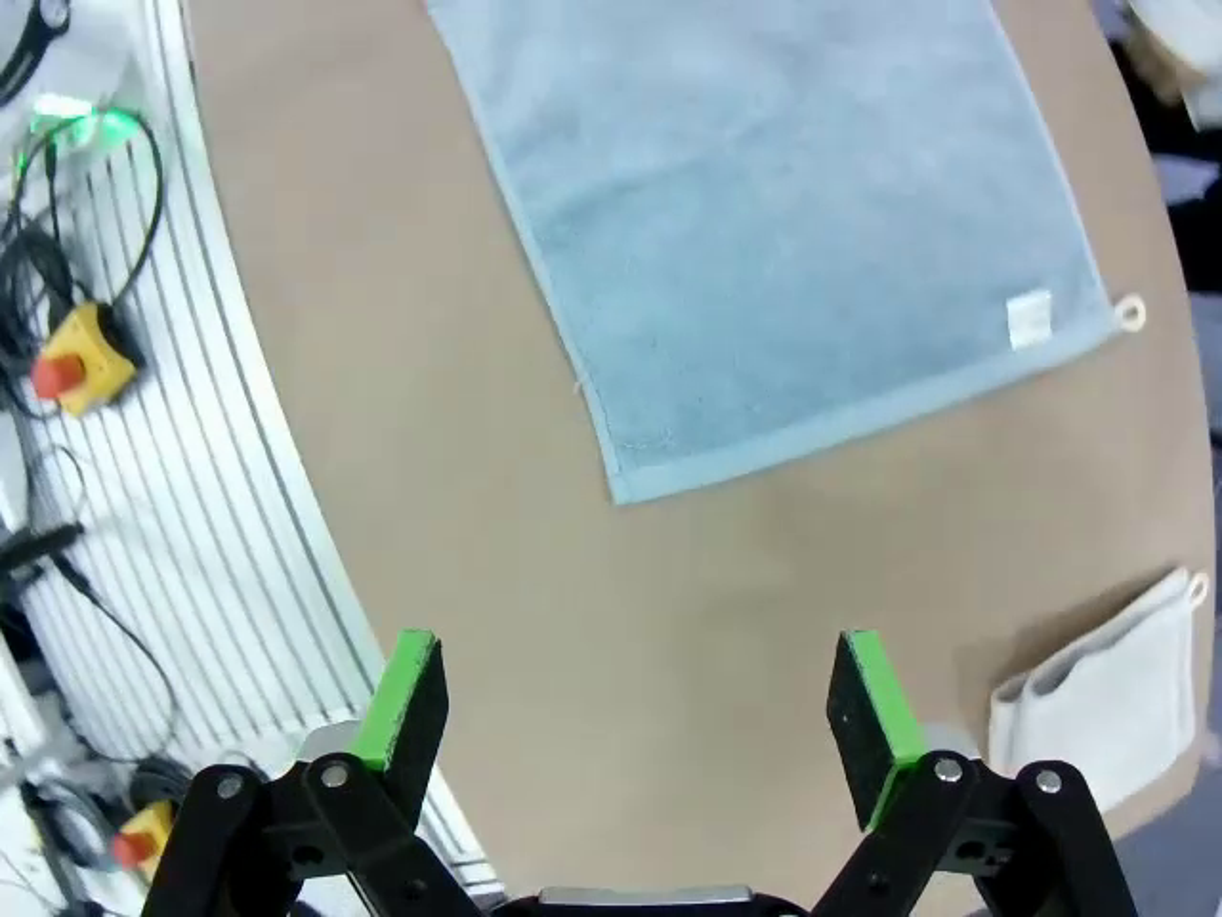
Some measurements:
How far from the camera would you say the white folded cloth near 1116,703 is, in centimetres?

38.7 centimeters

